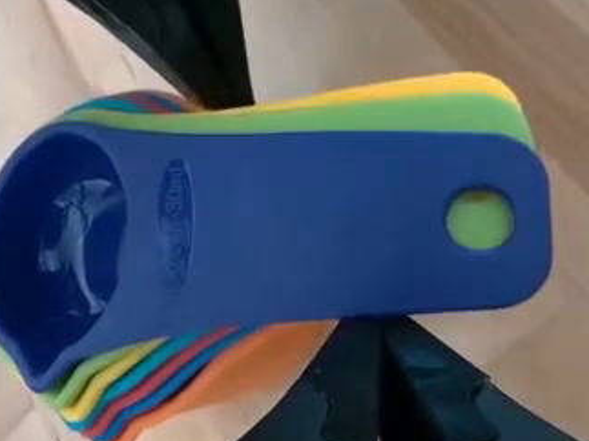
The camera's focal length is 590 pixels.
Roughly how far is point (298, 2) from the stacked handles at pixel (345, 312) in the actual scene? 0.133 m
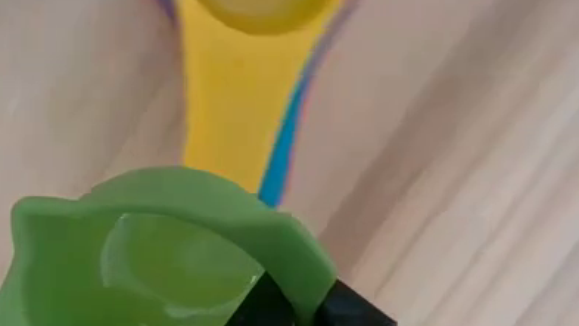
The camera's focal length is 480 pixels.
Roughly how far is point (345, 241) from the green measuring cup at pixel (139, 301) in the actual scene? 0.159 m
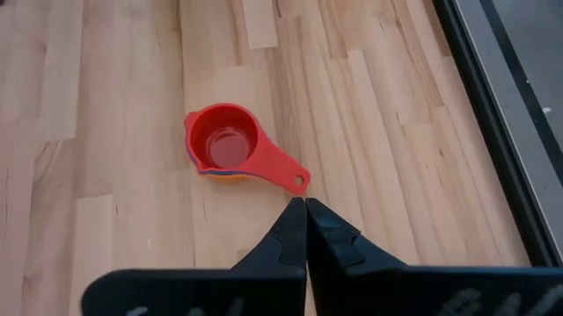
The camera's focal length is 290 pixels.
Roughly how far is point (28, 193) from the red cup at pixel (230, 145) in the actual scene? 0.244 m
